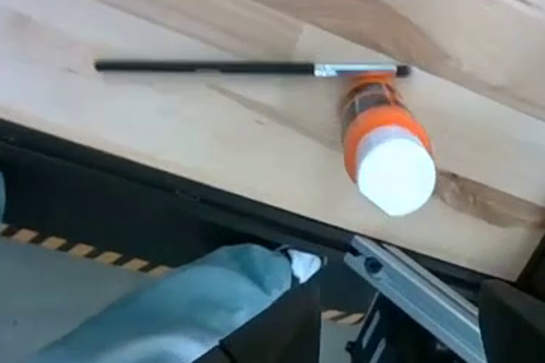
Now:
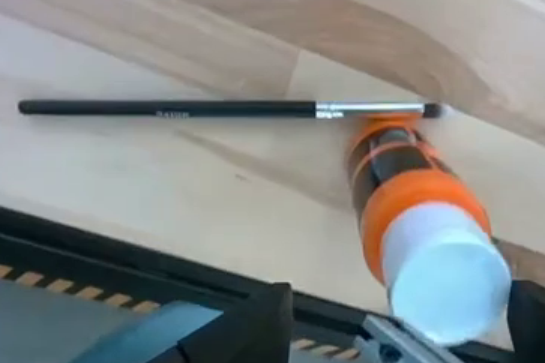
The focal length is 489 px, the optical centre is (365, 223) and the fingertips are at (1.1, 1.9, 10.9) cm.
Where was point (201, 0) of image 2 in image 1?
out of view
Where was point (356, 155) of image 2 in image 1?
[344, 103]
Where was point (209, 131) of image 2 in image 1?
[233, 85]
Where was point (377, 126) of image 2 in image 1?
[360, 82]
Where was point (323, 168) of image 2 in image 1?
[319, 115]
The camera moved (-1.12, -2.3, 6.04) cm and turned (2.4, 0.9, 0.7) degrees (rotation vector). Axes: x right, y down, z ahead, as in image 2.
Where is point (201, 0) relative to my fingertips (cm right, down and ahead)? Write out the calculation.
In image 1: out of view, so can't triangulate
Estimated depth ≈ 16.5 cm
Right of the camera = (x - centre x) * depth / focal length = (201 - 365) * 16.5 / 489 = -5.5 cm
Down from the camera = (y - centre y) * depth / focal length = (0 - 223) * 16.5 / 489 = -7.5 cm
From the fingertips = (right, down, depth) - fingertips = (-5.5, -7.5, 16.5) - (1.1, 1.9, 10.9) = (-6.6, -9.4, 5.6) cm
Is that point where the fingertips would close? no
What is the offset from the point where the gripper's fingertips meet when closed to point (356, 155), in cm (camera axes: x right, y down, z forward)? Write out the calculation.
In image 1: (344, 103)
Lens distortion: small
Corrected for the turn = (344, 103) rotated by (-2.4, -0.9, -0.7) degrees = (335, 125)
Shift in y = 125 - 155 = -30 px
Pixels from centre = 125 - 223 = -98 px
Depth = (focal length * move down - pixels from centre * move ahead) / shift = (489 * (-2.3) - (-98) * 6.04) / (-30) = (-1124.7 - (-591.92)) / (-30) = -532.78 / (-30) = 17.8 cm
Right of the camera = (x - centre x) * depth / focal length = (356 - 365) * 17.8 / 489 = -0.3 cm
Down from the camera = (y - centre y) * depth / focal length = (155 - 223) * 17.8 / 489 = -2.5 cm
From the fingertips = (right, down, depth) - fingertips = (-0.3, -2.5, 17.8) - (1.1, 1.9, 10.9) = (-1.4, -4.4, 6.9) cm
Is that point where the fingertips would close? no
